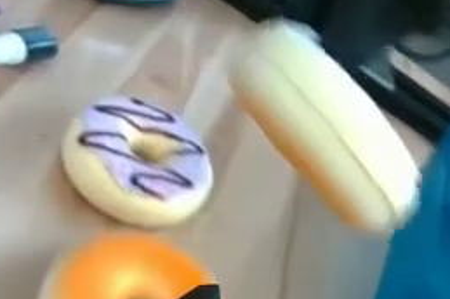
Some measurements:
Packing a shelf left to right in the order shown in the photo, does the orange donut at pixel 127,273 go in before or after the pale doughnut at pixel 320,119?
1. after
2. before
2.
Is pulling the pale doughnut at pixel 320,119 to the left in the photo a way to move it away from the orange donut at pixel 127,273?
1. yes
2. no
2.
